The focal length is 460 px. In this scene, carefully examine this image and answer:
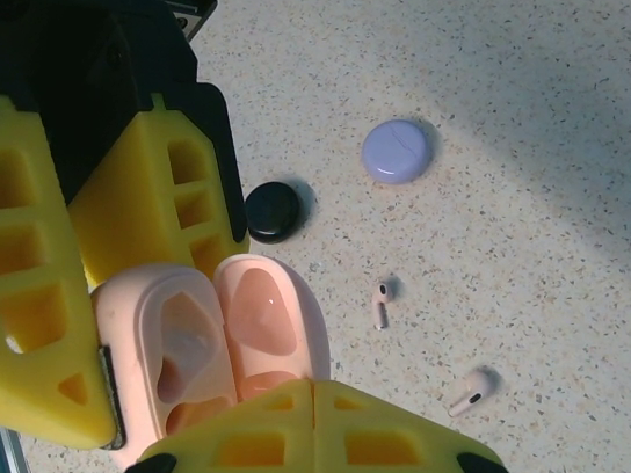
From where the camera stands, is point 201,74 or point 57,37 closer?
point 57,37

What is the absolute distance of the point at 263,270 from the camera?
0.09m

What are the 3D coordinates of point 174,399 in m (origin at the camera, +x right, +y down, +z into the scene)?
(-0.026, 0.030, 0.083)

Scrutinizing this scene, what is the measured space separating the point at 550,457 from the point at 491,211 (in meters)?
0.15

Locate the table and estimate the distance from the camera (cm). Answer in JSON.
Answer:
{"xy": [538, 68], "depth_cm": 33.3}

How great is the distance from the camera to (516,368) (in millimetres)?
277

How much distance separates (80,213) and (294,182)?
0.25 metres

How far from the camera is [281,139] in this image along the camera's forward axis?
0.38m

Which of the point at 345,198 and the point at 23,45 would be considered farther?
the point at 345,198

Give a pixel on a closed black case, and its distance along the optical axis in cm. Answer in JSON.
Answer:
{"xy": [273, 210], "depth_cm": 34.1}

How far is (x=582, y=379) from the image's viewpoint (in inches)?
10.44

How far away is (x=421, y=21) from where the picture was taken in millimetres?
378

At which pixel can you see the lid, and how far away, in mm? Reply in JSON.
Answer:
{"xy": [274, 321], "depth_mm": 92}

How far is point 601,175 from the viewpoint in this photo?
0.30 metres

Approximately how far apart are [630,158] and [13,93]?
0.34 m

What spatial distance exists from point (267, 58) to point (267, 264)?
36.9 cm

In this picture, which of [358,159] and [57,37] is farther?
[358,159]

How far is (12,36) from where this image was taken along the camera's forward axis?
88 mm

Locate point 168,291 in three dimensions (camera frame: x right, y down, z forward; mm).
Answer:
(-27, 10, 84)

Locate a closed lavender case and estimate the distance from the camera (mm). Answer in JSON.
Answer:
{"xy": [399, 151], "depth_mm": 324}

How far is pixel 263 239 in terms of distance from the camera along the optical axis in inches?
13.42
